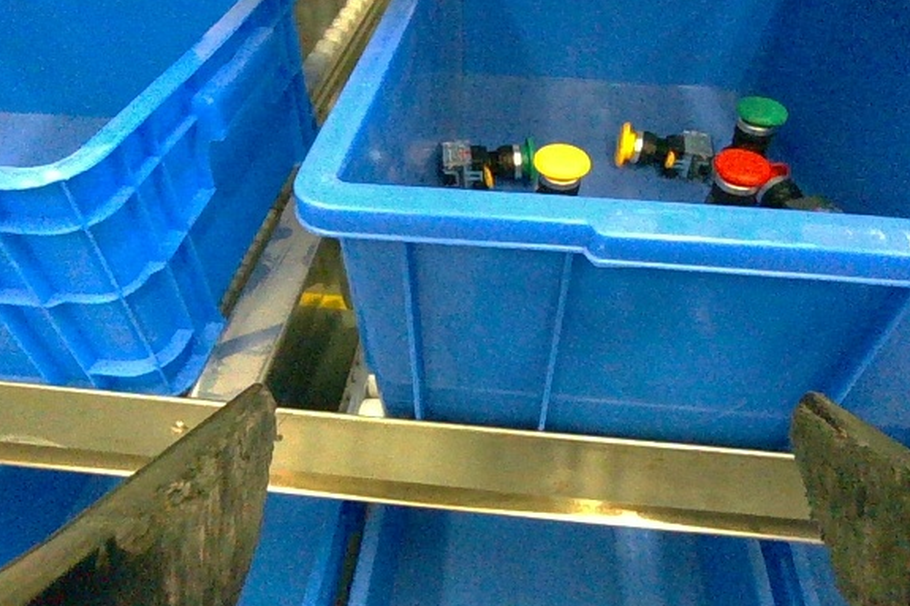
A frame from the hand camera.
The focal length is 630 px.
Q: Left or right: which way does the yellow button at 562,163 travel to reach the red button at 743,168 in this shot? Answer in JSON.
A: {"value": "right"}
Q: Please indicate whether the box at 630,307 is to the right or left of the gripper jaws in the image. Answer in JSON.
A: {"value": "right"}
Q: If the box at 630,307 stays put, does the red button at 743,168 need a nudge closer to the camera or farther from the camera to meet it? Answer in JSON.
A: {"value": "closer"}
